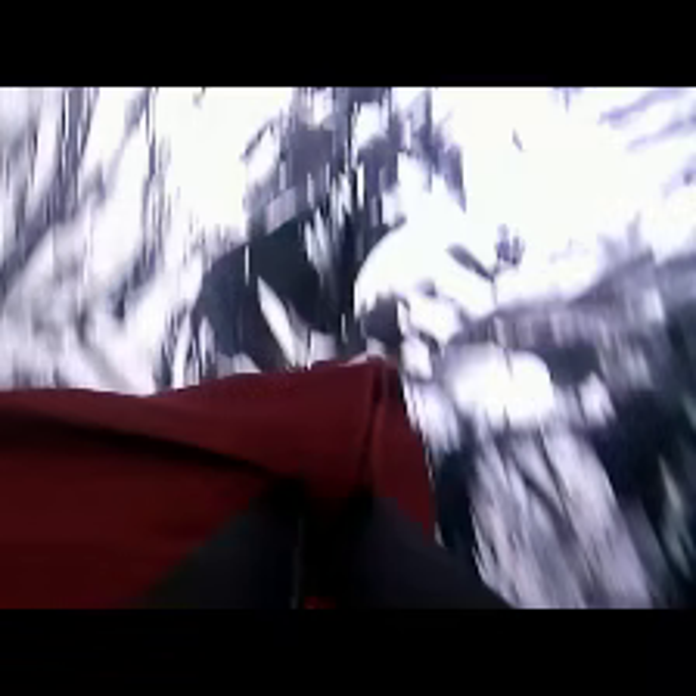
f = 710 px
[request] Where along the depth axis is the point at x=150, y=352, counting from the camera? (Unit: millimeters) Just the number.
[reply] 314
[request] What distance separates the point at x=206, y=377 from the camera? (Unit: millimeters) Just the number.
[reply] 309
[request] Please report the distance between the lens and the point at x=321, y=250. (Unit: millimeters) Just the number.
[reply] 283
